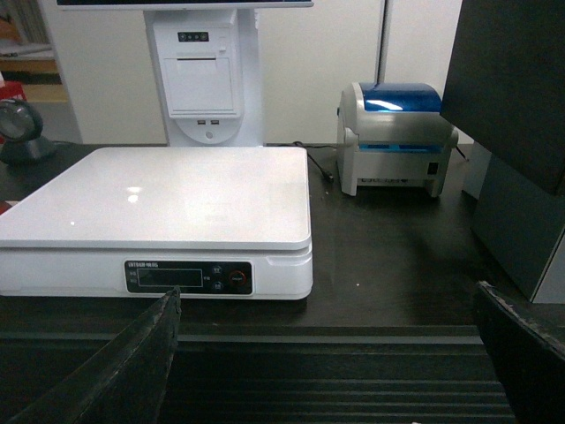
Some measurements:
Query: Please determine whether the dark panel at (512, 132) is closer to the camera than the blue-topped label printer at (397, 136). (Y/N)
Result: Y
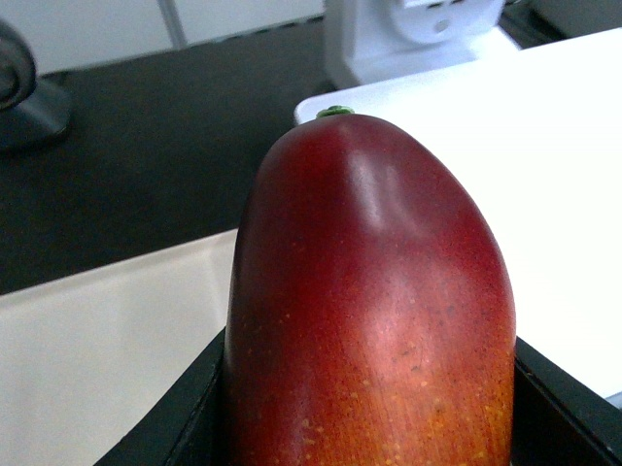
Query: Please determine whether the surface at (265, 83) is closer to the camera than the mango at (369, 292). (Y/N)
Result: N
